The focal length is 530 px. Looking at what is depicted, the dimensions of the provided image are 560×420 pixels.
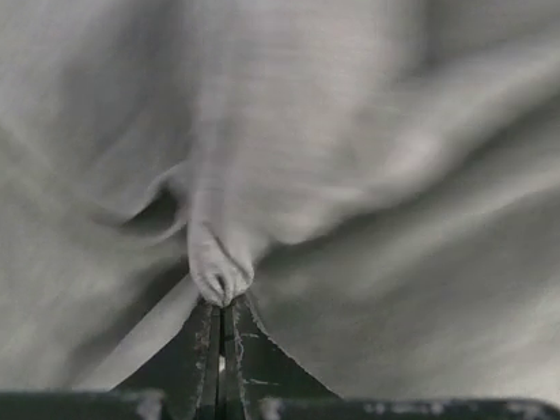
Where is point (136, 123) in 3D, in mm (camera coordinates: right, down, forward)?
(-56, -34, 203)

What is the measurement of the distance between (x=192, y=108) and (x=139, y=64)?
1.19 inches

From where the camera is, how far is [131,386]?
0.257 ft

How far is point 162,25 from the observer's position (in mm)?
214

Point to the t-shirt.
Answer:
[401,181]

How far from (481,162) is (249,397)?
142mm

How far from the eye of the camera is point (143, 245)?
18.7 centimetres

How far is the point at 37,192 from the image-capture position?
18.7 centimetres

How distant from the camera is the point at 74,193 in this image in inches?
7.39

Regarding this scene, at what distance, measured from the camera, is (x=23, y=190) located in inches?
7.32

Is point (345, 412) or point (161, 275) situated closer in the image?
point (345, 412)

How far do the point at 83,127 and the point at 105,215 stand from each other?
3.6 centimetres

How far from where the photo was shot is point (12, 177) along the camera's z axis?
0.185 m

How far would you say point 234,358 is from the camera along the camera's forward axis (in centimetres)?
9.4

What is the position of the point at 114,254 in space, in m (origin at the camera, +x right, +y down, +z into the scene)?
(-0.060, 0.016, 0.187)

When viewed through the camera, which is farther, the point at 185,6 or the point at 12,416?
the point at 185,6

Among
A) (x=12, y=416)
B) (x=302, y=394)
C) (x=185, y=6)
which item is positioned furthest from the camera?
(x=185, y=6)
